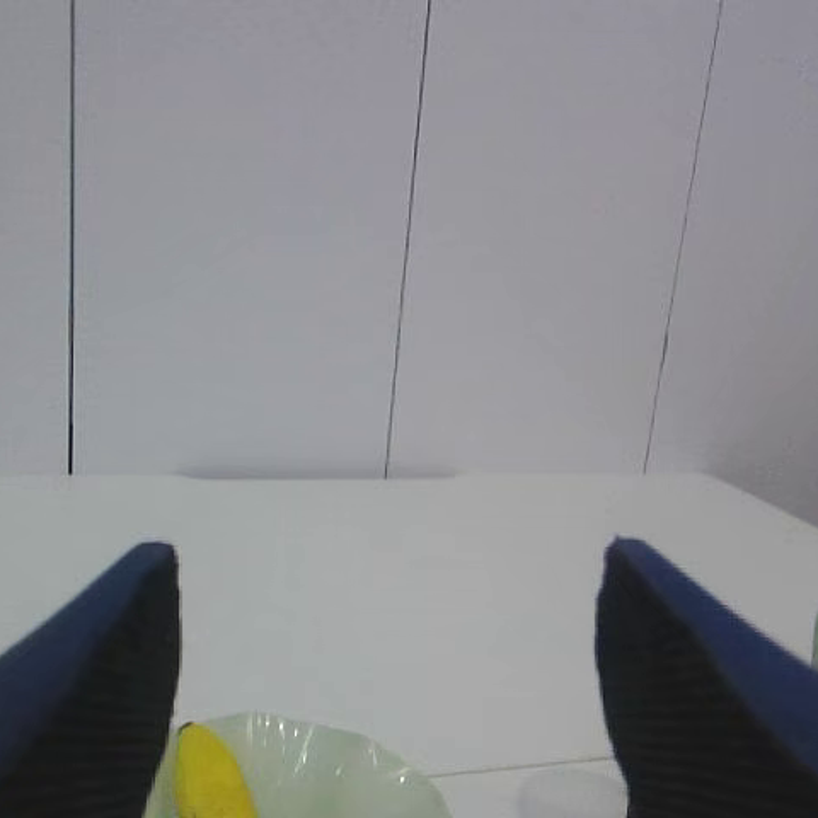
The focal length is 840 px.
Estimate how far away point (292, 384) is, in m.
1.066
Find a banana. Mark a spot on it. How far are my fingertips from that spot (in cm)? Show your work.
Where the fingertips would meet: at (390, 602), depth ≈ 12.0 cm
Banana: at (212, 776), depth ≈ 44.2 cm
Ahead = object depth − fingertip depth = 44.2 − 12.0 = 32.2 cm
Right of the fingertips ≈ -8.8 cm
Down from the fingertips ≈ 17.5 cm
Distance = √(ahead² + right² + down²) = √(32.2² + (-8.8)² + 17.5²) = 37.7 cm
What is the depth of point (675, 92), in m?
1.088
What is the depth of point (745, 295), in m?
1.202
